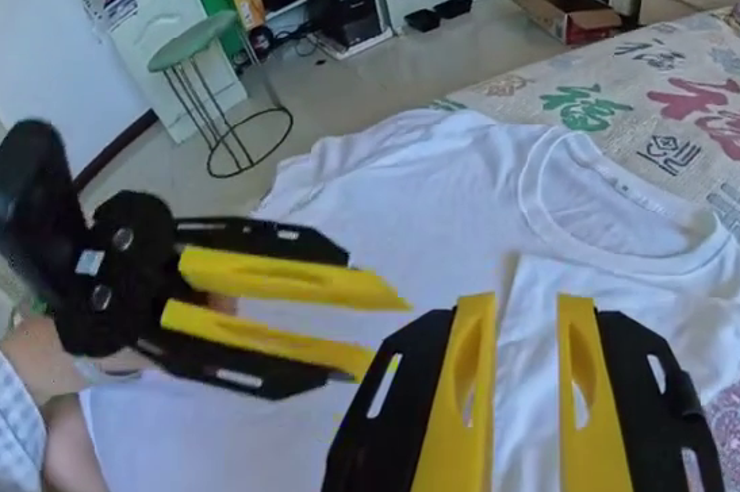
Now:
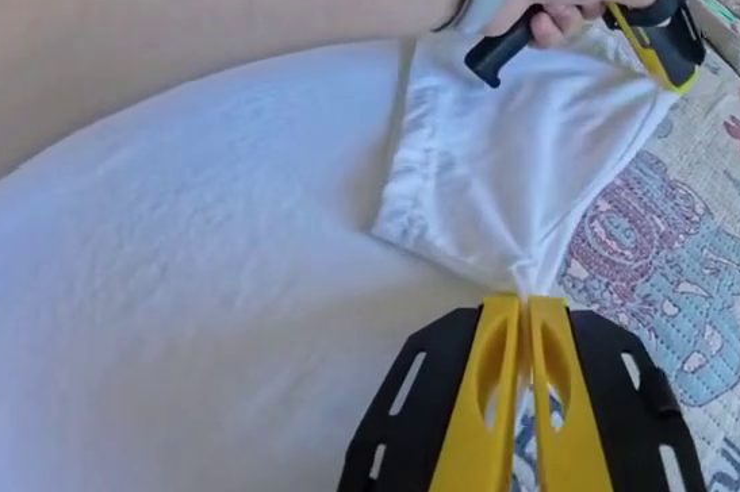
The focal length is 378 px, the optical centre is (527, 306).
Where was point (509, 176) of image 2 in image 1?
hidden
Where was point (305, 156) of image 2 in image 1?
hidden
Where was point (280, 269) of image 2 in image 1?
out of view
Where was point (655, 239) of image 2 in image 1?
out of view
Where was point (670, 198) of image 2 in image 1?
out of view
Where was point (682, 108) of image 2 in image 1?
out of view
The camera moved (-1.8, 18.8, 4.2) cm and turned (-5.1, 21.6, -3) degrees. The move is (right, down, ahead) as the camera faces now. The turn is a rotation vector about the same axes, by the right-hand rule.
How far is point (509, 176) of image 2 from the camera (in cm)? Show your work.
Same point in image 1: hidden, so can't triangulate
Estimated depth: about 23.8 cm
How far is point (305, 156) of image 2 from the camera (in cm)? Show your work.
Same point in image 1: hidden, so can't triangulate
Estimated depth: about 20.1 cm
